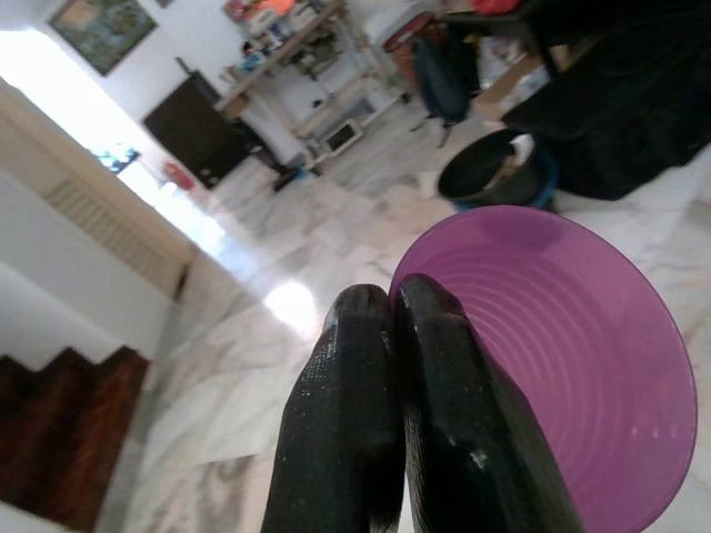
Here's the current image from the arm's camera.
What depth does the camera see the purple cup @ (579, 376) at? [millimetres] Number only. 125
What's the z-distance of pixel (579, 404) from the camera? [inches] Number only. 4.9
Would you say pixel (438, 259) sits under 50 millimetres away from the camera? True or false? false
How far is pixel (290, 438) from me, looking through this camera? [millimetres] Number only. 61
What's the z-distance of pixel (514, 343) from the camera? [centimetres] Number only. 13.6
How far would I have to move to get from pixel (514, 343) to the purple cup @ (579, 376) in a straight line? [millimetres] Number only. 19
